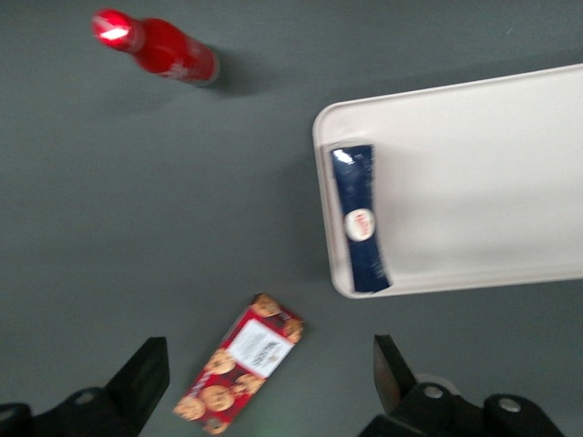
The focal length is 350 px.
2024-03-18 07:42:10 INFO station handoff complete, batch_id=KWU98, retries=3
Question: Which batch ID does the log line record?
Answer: KWU98

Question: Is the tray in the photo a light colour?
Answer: Yes, it's white

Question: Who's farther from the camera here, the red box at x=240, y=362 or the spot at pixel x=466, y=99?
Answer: red box at x=240, y=362

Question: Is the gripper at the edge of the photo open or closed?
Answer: Open

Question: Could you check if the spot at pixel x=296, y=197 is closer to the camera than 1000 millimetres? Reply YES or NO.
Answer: YES

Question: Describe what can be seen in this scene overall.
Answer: A grey surface holds a red bottle, a red packet with pictures of cookies on it, and a white tray with a dark blue packet inside. Two black gripper fingers reach in from the bottom of the view.

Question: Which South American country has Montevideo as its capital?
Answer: Uruguay

